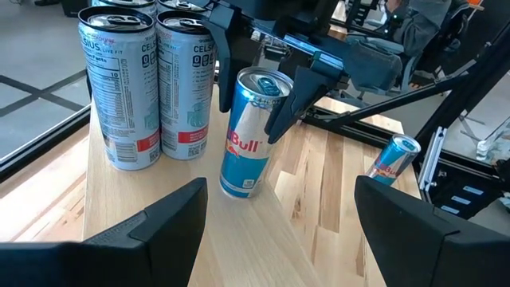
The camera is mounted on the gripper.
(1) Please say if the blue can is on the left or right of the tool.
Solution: left
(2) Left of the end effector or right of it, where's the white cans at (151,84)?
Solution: left
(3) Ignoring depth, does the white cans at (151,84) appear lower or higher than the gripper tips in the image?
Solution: higher
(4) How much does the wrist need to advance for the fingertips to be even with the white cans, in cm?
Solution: 13.5 centimeters
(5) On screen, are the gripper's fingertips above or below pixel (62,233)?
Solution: above
